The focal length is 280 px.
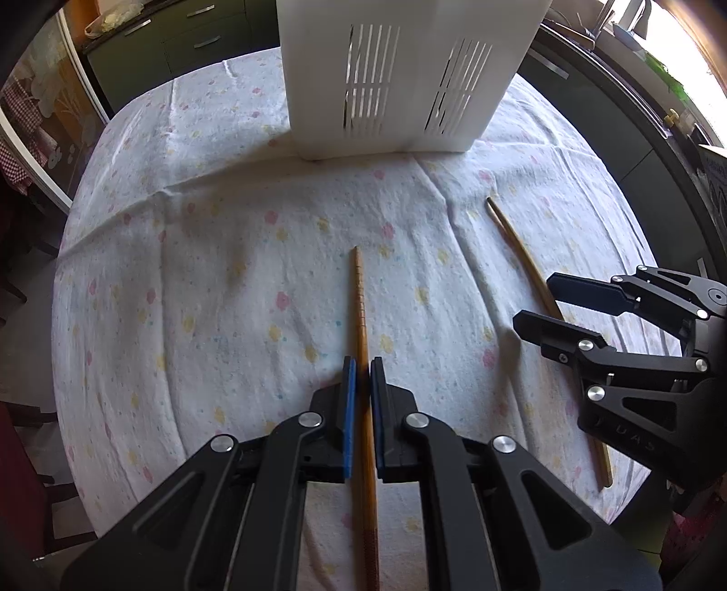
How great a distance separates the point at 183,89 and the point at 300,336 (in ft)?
1.022

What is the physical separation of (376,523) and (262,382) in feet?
0.298

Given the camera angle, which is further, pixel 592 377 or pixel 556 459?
pixel 556 459

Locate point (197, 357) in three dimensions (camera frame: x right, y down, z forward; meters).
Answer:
(-0.083, 0.030, 0.122)

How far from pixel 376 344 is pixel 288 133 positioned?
0.160 metres

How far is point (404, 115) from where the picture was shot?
0.142 m

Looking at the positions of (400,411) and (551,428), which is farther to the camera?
(551,428)

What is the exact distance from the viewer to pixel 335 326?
134 mm

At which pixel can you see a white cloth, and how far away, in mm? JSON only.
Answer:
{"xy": [204, 273], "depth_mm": 136}

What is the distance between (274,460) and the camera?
0.204 feet

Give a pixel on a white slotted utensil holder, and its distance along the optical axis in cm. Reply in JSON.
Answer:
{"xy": [400, 77], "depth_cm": 11.3}

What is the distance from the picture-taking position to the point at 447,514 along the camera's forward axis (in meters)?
0.045

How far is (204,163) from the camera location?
0.161m

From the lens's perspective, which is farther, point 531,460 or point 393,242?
point 393,242

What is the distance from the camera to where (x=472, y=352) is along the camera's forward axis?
13.6 centimetres

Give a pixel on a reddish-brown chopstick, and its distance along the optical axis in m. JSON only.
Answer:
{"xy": [361, 318], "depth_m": 0.135}

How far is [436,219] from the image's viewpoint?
0.520ft

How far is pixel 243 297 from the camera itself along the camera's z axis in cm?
13.4

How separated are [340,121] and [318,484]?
0.629 feet

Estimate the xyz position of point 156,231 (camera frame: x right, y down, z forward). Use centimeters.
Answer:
(-13.2, -4.3, 14.2)
